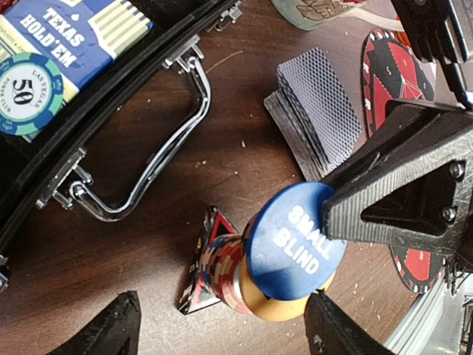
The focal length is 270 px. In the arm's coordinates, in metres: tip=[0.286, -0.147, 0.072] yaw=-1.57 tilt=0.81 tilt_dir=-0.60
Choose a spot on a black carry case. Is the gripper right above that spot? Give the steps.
Black carry case: pixel (27, 176)
Spot straight below the gripper: (166, 277)
Gap right in the image ≈ -0.073 m
Gap up in the image ≈ 0.046 m
Image right, in the arm's axes = (cos(yaw), sin(yaw)) = (cos(-1.57), sin(-1.57)) = (0.001, -1.000)
Image up, in the arm's axes = (-sin(yaw), cos(yaw)) = (1.000, 0.001)
Move = gap right × image right + gap up × image up = -0.073 × (0.001, -1.000) + 0.046 × (1.000, 0.001) = (0.046, 0.073) m
New position = tip + move = (0.286, -0.147) + (0.046, 0.073) = (0.332, -0.074) m
Length of the move = √(0.046² + 0.073²) = 0.086 m
Lined up (within 0.02 m)? 0.086 ≥ 0.02, so no
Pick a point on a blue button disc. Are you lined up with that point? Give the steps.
Blue button disc: pixel (292, 259)
Spot straight below the gripper: (166, 277)
Gap right in the image ≈ 0.022 m
Gap up in the image ≈ 0.018 m
Image right, in the arm's axes = (cos(yaw), sin(yaw)) = (cos(-1.57), sin(-1.57)) = (0.001, -1.000)
Image up, in the arm's axes = (-sin(yaw), cos(yaw)) = (1.000, 0.001)
Move = gap right × image right + gap up × image up = 0.022 × (0.001, -1.000) + 0.018 × (1.000, 0.001) = (0.018, -0.022) m
New position = tip + move = (0.286, -0.147) + (0.018, -0.022) = (0.304, -0.169) m
Length of the move = √(0.018² + (-0.022)²) = 0.028 m
Lined up (within 0.02 m)? 0.028 ≥ 0.02, so no
